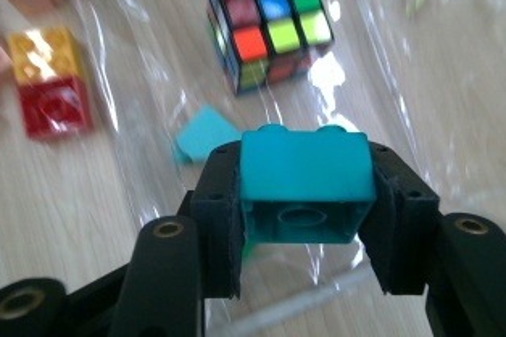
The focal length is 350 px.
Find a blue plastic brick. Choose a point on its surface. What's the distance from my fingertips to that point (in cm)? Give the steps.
Where the fingertips would meet: at (298, 164), depth ≈ 11.2 cm
Blue plastic brick: at (306, 184), depth ≈ 8.6 cm
Ahead = object depth − fingertip depth = 8.6 − 11.2 = -2.6 cm
Right of the fingertips ≈ 0.0 cm
Down from the fingertips ≈ 0.4 cm
Straight-line distance = √(ahead² + right² + down²) = √((-2.6)² + 0.0² + 0.4²) = 2.6 cm
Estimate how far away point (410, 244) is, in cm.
7.3
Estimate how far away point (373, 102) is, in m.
0.253
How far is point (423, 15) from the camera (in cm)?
27.4
